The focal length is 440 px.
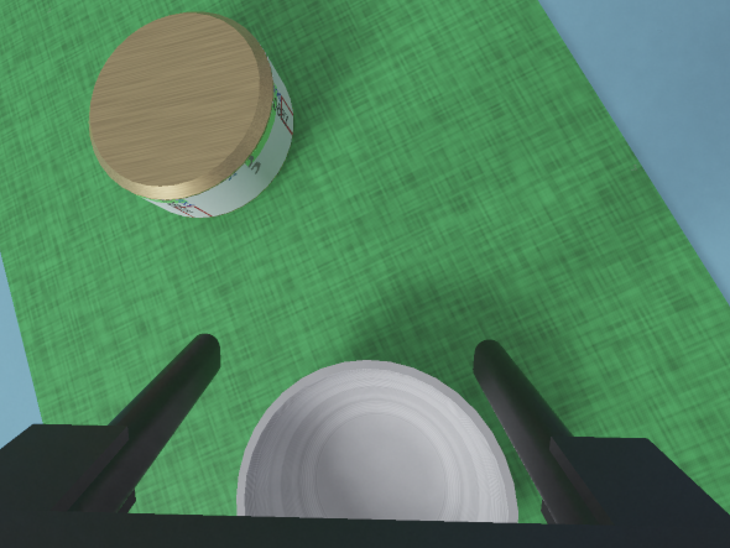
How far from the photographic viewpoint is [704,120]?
181 mm

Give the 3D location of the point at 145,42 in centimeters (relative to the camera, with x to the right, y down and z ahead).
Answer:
(-9.4, -9.9, 18.7)

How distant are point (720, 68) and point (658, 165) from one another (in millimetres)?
48

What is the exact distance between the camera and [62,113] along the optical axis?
0.232 metres

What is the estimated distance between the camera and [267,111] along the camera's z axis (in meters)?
0.176

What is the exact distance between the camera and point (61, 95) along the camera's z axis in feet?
0.766

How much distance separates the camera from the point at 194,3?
0.229m

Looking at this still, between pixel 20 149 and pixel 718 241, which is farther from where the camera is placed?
pixel 20 149

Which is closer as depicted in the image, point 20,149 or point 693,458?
point 693,458

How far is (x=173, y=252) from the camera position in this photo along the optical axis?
8.19 inches

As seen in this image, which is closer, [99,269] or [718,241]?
[718,241]

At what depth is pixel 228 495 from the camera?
0.609 feet

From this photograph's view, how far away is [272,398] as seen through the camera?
189 millimetres

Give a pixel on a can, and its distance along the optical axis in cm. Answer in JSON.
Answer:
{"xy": [191, 115], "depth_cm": 17.7}

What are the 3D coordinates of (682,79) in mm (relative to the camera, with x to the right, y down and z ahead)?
(131, -80, 185)

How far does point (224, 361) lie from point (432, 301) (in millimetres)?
96

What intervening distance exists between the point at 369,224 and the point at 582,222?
0.087 m

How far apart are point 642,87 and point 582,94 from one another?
24mm

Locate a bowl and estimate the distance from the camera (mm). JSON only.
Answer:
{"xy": [375, 452], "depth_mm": 175}
